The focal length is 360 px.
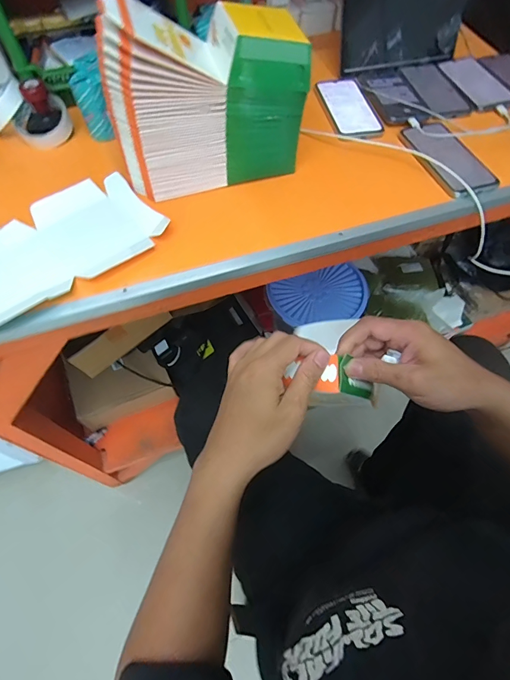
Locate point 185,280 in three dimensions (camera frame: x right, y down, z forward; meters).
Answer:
(-0.089, -0.077, 0.468)

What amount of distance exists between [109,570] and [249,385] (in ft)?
3.39

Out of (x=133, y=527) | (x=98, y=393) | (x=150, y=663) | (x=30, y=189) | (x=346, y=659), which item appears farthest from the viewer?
(x=133, y=527)

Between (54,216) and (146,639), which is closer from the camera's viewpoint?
(146,639)

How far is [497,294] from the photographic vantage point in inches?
42.89

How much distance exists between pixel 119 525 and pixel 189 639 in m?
0.91

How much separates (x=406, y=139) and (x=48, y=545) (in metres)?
1.25

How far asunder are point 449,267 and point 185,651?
1.20 m

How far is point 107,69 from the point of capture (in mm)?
409

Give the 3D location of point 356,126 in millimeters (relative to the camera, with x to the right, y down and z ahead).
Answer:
(170, -356, 606)

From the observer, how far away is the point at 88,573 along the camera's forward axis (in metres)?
1.01

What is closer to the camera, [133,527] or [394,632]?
[394,632]

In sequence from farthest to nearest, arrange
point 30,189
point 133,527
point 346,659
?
1. point 133,527
2. point 30,189
3. point 346,659

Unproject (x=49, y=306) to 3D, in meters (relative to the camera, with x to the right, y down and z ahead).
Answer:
(-0.247, -0.040, 0.437)

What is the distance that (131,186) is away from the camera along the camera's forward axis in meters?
0.53

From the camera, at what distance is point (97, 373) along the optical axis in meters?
0.91

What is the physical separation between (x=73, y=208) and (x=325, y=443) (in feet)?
3.23

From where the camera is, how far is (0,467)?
1037 millimetres

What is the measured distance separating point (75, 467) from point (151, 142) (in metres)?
0.73

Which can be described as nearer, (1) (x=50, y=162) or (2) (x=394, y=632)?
(2) (x=394, y=632)

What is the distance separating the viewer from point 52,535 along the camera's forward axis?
0.99 m

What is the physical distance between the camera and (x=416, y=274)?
111.6 cm

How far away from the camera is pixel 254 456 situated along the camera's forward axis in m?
0.29
